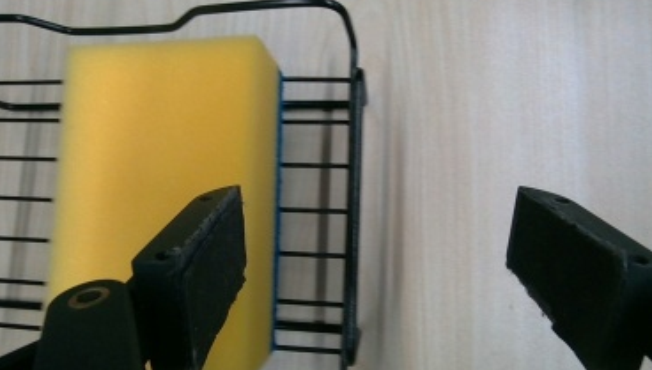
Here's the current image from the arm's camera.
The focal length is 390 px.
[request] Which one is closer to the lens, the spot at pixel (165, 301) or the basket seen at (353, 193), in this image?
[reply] Looks like the spot at pixel (165, 301).
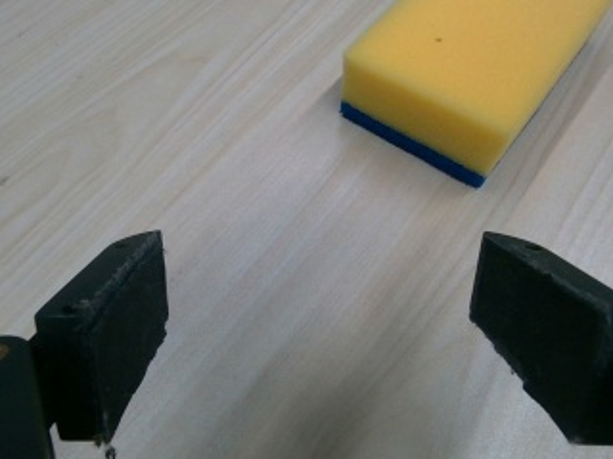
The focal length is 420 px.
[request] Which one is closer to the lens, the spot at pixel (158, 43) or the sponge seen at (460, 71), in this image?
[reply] Looks like the sponge seen at (460, 71).
